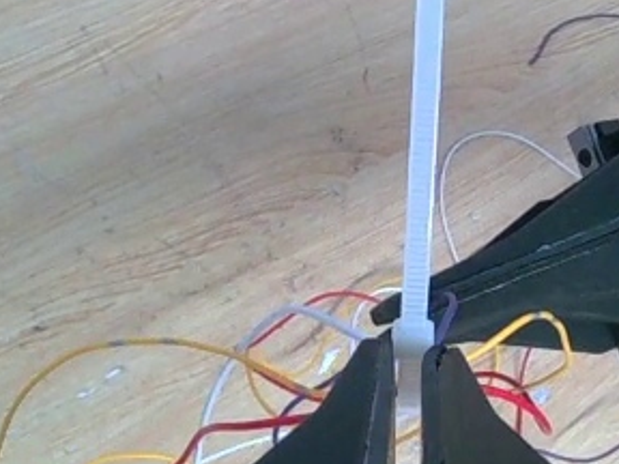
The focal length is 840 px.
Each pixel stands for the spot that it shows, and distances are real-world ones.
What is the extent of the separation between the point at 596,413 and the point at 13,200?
328mm

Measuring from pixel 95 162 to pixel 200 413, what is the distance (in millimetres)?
143

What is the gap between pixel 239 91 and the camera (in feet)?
1.597

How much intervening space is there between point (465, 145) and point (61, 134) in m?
0.226

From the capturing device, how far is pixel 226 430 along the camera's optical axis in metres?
0.416

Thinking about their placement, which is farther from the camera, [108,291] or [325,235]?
[325,235]

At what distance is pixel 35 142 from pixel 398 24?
0.223 metres

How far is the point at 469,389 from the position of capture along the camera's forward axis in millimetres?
114

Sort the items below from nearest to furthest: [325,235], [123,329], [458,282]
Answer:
[458,282] → [123,329] → [325,235]

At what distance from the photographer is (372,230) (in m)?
0.469

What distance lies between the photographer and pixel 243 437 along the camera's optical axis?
1.367ft

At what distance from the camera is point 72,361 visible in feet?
1.368

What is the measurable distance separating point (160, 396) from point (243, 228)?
3.87 inches

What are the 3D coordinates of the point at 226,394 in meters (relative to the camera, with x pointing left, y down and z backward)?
(0.040, 0.081, -0.423)

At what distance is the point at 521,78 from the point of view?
20.65 inches

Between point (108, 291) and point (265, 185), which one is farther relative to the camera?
point (265, 185)

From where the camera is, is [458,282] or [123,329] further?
[123,329]

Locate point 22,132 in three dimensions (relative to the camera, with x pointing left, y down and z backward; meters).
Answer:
(0.146, -0.051, -0.456)

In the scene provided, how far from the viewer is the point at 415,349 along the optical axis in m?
0.136

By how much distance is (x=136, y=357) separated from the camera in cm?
42.2

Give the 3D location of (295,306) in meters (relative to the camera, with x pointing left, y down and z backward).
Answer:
(0.006, 0.039, -0.446)

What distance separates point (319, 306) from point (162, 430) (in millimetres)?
101

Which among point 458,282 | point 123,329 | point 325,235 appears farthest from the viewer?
point 325,235
